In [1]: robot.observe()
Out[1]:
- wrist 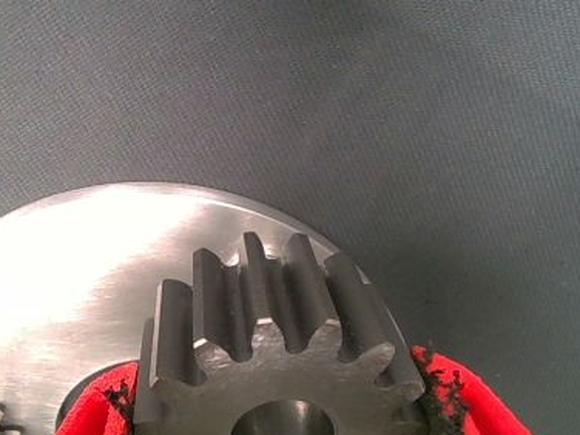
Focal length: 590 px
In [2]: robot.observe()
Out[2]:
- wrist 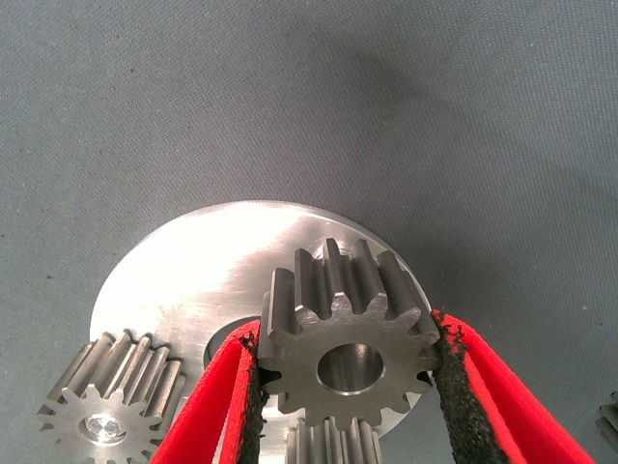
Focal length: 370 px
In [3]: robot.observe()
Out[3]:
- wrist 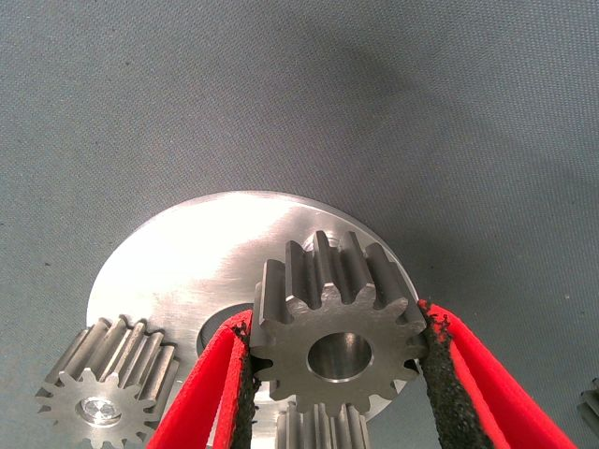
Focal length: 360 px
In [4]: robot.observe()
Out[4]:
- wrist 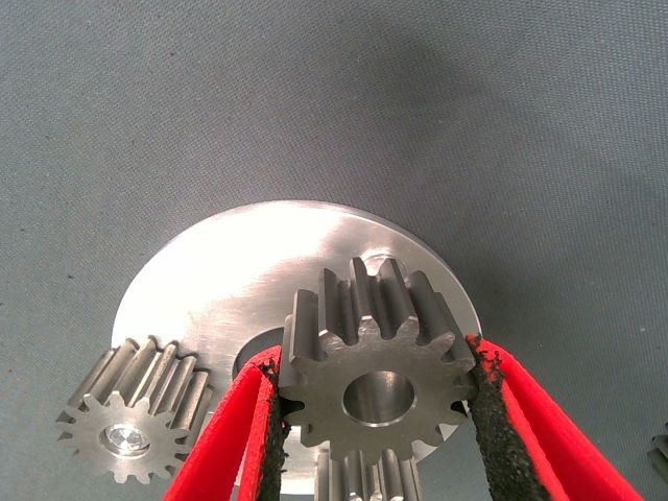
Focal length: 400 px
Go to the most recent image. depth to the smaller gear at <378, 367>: 7.9 centimetres.
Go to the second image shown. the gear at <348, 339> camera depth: 7.8 centimetres.
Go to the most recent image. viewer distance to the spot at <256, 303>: 13.5 centimetres.
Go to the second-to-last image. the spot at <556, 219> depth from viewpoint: 13.7 centimetres.
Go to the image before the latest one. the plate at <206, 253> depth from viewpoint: 12.9 centimetres.
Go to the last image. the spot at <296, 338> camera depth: 8.1 centimetres.
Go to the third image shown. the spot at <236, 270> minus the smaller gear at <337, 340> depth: 4.1 centimetres.
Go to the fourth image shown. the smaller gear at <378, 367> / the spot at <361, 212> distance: 6.1 centimetres.
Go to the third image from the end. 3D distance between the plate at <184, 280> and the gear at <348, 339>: 7.5 centimetres.
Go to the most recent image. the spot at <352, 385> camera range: 8.8 centimetres.
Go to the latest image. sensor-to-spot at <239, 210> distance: 12.6 centimetres.
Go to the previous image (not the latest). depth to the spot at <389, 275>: 8.4 centimetres.
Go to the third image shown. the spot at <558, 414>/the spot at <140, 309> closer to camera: The spot at <140, 309>.
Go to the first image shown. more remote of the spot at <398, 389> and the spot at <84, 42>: The spot at <84, 42>.
